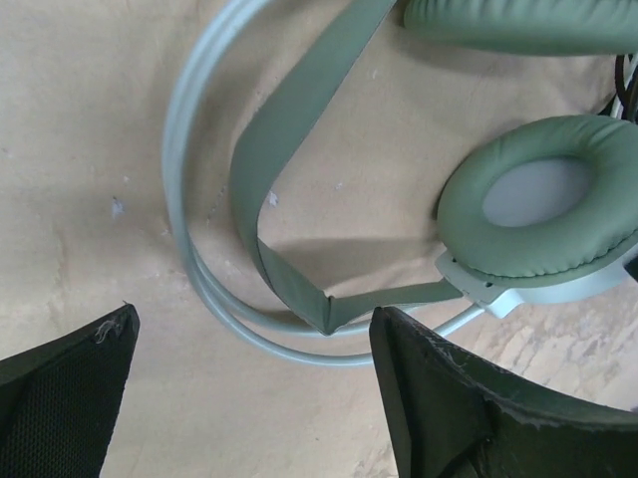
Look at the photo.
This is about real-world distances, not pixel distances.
Query: Now find how far the spot at pixel (259, 303) is from the spot at pixel (69, 47).
Result: 0.138 m
Query: Kindly provide the distance between the spot at pixel (426, 268) and the spot at pixel (191, 142).
Result: 0.165 m
Query: depth from camera for the spot at pixel (426, 268)
Result: 0.275 m
Query: Depth of the spot at pixel (116, 413) from the viewer?
Result: 0.123 m
Query: At what distance from the camera does the spot at pixel (69, 47) appear?
Result: 0.148 m
Query: I'm trying to tell which is farther from the camera, the spot at pixel (555, 193) or the spot at pixel (191, 142).
Result: the spot at pixel (555, 193)
Query: Work out how far the spot at pixel (208, 382) is from the camera's viewpoint.
Result: 0.216 m
Query: Less than 0.15 m from the camera: is that where the spot at pixel (259, 303) is?
Result: no
